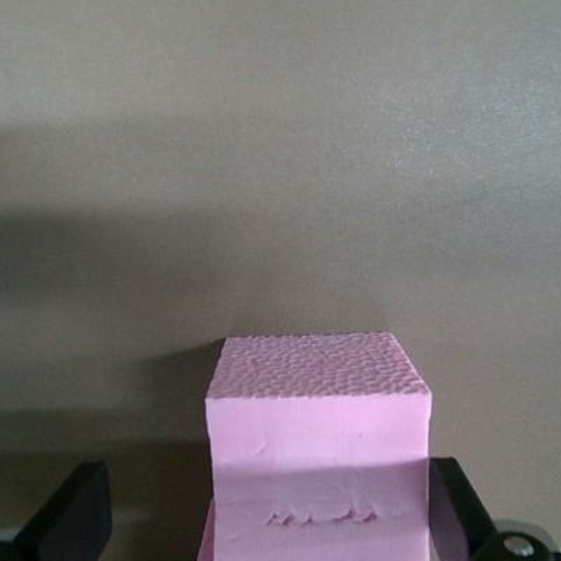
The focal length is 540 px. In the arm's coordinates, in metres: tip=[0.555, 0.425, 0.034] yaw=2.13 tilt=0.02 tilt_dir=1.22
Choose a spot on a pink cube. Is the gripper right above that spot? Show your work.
Pink cube: at (316, 474)
Going straight down, the gripper lands at: (269, 469)
Offset right in the picture ≈ 0.013 m
Offset up in the picture ≈ 0.011 m
Picture right, in the arm's axes = (cos(yaw), sin(yaw)) = (cos(2.13), sin(2.13)) = (-0.531, 0.848)
Picture up, in the arm's axes = (-sin(yaw), cos(yaw)) = (-0.848, -0.531)
Move = offset right · picture right + offset up · picture up = 0.013 · (-0.531, 0.848) + 0.011 · (-0.848, -0.531) = (-0.016, 0.005) m
Goal = tip + move = (0.555, 0.425) + (-0.016, 0.005) = (0.539, 0.430) m
Length of the move = √((-0.016)² + 0.005²) = 0.017 m
Lined up (within 0.02 m)? 0.017 < 0.02, so yes
